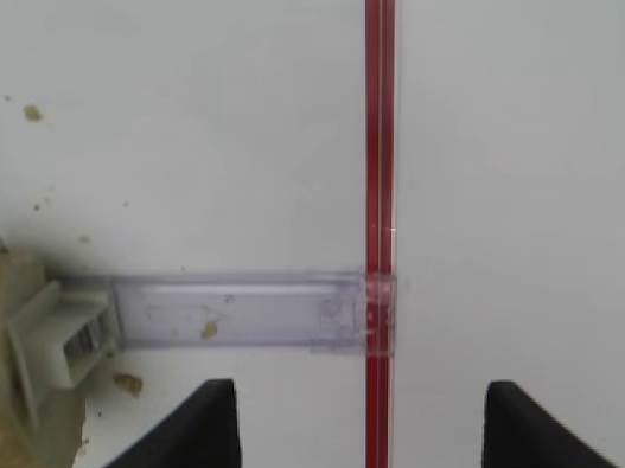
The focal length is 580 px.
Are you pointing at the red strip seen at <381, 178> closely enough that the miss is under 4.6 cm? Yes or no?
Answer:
Yes.
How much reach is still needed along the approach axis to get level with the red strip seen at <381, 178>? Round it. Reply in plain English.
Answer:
The red strip seen at <381, 178> lies ahead of the gripper tips, along the gripper axis, by 12 cm.
